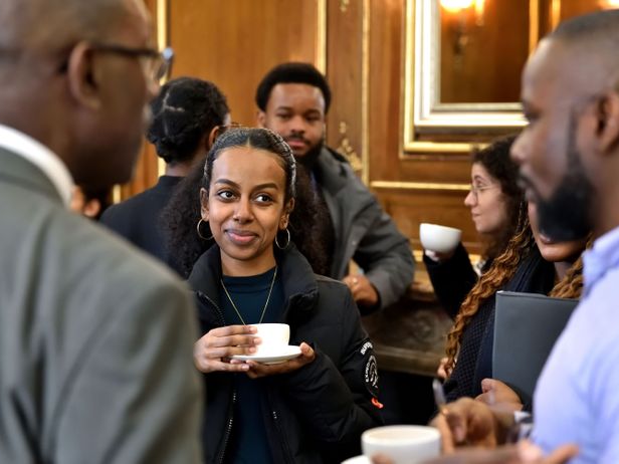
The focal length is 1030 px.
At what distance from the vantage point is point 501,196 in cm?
282

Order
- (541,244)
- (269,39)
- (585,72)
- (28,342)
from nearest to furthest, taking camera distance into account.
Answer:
(28,342) < (585,72) < (541,244) < (269,39)

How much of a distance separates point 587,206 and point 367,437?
0.41m

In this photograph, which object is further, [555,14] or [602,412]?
[555,14]

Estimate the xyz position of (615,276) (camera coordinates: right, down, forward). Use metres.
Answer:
(0.37, 0.05, 1.24)

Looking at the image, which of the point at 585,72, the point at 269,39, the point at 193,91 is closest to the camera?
the point at 585,72

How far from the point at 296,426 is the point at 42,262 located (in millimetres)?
1266

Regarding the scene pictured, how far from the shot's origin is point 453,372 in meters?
2.36

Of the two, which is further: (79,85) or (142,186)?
(142,186)

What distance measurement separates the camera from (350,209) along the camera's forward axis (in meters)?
3.63

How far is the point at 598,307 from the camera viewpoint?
3.98 feet

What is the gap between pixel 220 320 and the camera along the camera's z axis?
2292 mm

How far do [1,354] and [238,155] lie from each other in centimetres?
145

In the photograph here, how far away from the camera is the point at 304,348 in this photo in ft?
7.00

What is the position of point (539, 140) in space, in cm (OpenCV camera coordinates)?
(29, -12, 130)

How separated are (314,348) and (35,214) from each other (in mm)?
1260

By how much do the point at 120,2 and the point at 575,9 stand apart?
319 cm

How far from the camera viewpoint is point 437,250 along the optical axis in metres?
3.09

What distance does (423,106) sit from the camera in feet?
13.7

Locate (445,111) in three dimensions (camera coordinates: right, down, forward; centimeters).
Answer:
(55, -49, 416)

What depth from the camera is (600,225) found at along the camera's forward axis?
1298mm

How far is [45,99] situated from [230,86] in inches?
148

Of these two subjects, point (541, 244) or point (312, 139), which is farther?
point (312, 139)
